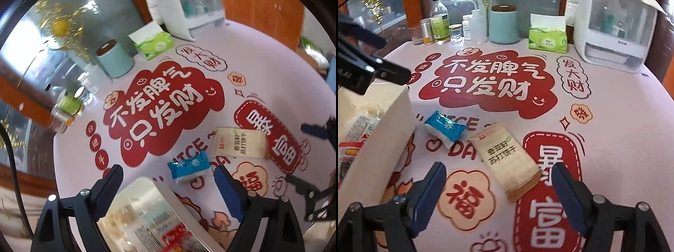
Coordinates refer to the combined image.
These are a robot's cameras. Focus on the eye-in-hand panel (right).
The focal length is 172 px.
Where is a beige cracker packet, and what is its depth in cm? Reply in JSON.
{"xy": [505, 164], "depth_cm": 23.5}
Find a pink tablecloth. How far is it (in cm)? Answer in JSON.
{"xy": [638, 136], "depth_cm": 26.7}
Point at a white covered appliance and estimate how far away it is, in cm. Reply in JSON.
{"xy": [613, 21], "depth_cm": 35.9}
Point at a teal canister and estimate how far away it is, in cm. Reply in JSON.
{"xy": [504, 24], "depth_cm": 51.5}
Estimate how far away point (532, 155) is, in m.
0.26
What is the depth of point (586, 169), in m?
0.23
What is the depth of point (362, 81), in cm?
8.8
